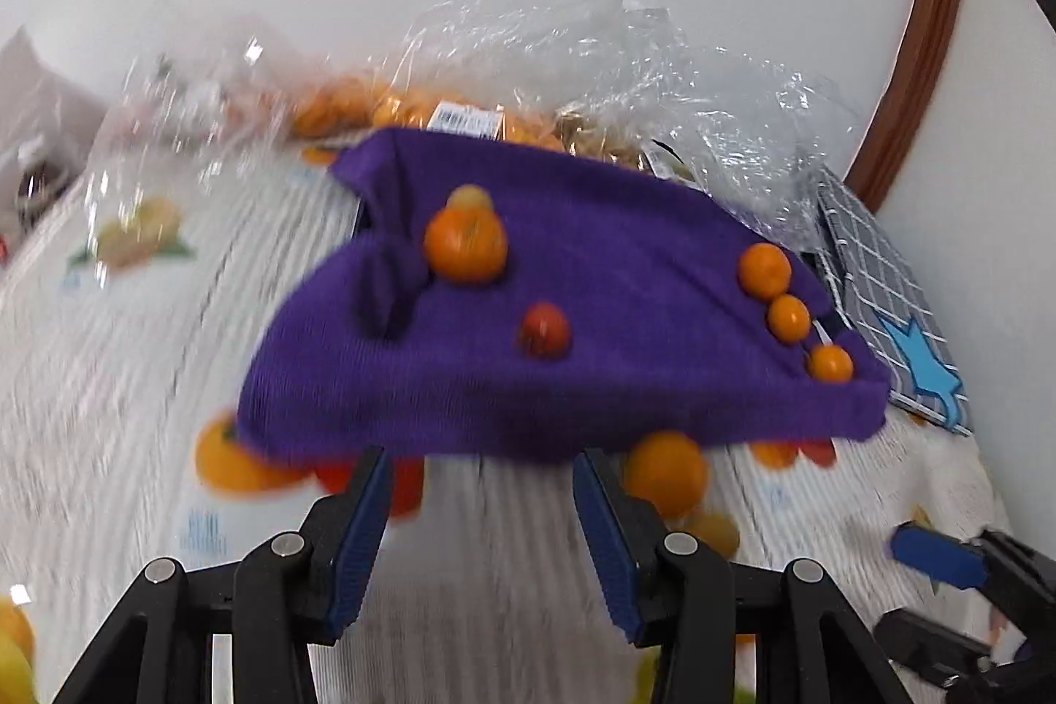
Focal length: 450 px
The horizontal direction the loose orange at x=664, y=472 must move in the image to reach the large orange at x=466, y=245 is left.
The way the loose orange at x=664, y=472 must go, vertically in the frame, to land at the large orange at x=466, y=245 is up.
